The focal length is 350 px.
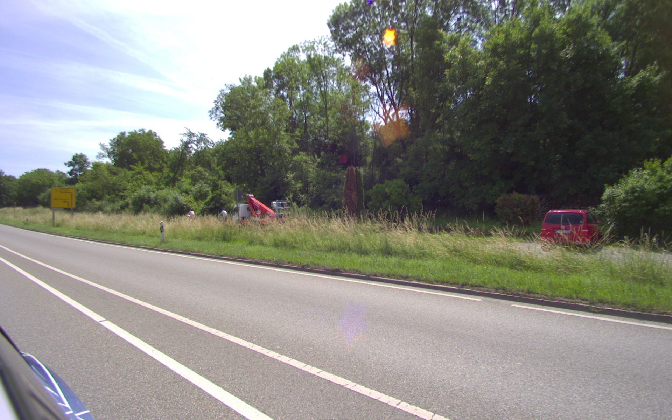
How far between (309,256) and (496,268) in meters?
4.79

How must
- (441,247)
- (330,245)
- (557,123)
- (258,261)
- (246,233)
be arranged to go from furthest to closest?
(557,123) → (246,233) → (330,245) → (258,261) → (441,247)

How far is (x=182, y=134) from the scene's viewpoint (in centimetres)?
6577

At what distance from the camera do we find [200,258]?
11930mm

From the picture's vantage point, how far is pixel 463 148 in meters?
27.5

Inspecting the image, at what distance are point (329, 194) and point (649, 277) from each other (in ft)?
99.1

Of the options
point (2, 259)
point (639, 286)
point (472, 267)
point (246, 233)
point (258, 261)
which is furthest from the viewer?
point (246, 233)

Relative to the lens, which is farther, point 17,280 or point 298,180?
point 298,180

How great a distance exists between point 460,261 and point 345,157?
1859 inches

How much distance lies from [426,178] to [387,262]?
81.0ft

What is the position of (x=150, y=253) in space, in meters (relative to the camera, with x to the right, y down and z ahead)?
(-6.99, 1.70, 13.55)

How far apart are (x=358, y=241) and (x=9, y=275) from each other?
917cm

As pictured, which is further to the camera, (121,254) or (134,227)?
(134,227)

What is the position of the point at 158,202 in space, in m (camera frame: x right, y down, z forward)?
(-22.32, -0.83, 45.26)

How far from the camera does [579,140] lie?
24.5 m

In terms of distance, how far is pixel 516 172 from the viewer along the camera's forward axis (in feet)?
87.8

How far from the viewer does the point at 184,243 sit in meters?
14.8

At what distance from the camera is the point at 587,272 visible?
6861 mm

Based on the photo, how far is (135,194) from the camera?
53.6m

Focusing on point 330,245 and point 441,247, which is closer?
point 441,247

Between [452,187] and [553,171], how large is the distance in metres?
7.13

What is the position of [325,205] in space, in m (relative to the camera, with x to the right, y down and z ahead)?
(-0.51, -0.33, 35.19)

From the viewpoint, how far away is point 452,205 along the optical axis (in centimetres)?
3162
